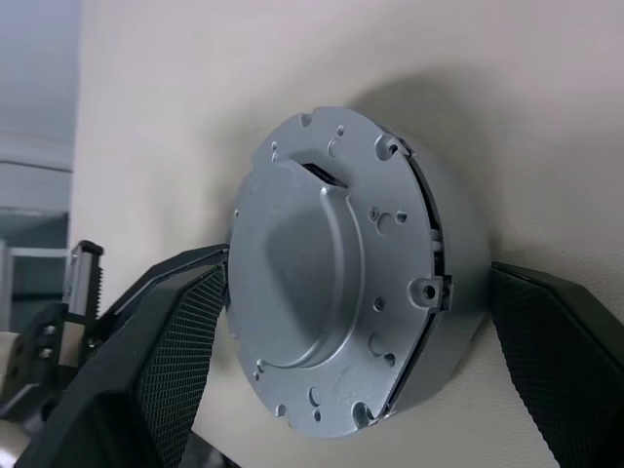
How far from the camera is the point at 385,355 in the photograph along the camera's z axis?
8.5cm

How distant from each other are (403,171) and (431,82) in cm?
5.9

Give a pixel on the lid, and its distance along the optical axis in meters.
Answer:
[312,274], 0.095 meters

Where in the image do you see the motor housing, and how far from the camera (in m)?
(444, 292), 0.081 m

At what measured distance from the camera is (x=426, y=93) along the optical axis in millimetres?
128

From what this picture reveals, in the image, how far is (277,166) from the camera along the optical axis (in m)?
0.110

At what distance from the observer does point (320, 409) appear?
98mm

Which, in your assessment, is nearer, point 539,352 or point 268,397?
point 539,352

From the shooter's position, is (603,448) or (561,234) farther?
(561,234)

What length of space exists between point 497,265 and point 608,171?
3.5 cm

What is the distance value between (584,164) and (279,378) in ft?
0.321

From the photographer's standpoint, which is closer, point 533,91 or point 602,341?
point 602,341

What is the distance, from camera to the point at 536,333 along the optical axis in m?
0.075

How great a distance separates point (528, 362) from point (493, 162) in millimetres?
57

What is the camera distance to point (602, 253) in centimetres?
9.1

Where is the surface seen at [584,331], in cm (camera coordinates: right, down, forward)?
(4.6, 1.6, 6.3)

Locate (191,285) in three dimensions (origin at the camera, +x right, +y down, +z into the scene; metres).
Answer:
(-0.024, 0.011, 0.080)

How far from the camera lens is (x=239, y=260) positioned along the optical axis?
0.404 ft

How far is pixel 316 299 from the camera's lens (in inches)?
3.67
